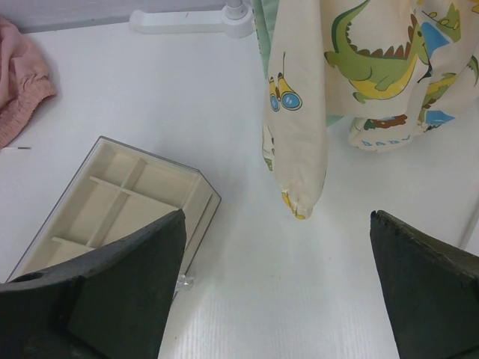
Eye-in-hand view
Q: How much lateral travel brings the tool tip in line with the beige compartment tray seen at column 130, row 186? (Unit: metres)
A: 0.171 metres to the left
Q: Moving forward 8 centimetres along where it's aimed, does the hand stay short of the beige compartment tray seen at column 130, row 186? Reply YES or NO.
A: YES
